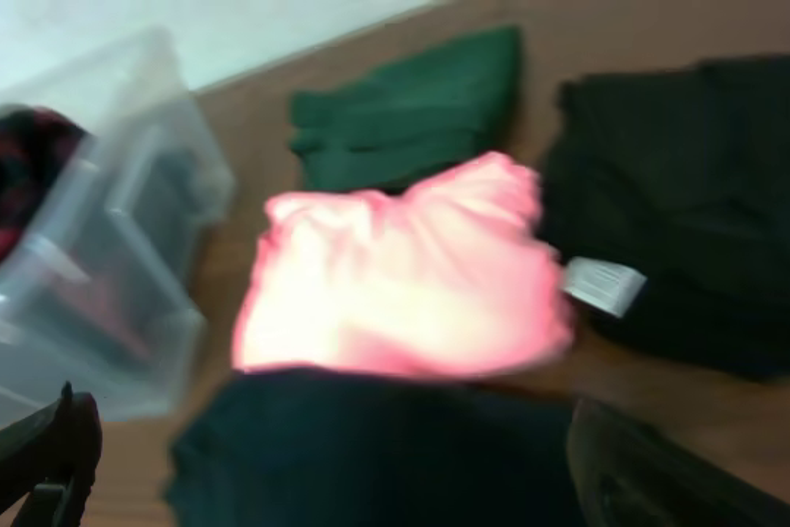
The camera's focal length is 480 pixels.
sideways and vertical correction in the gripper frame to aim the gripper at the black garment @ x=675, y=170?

right: 154 millimeters; up: 20 millimeters

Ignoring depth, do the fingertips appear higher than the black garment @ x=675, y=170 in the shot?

no

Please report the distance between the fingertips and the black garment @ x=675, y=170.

about 210 millimeters

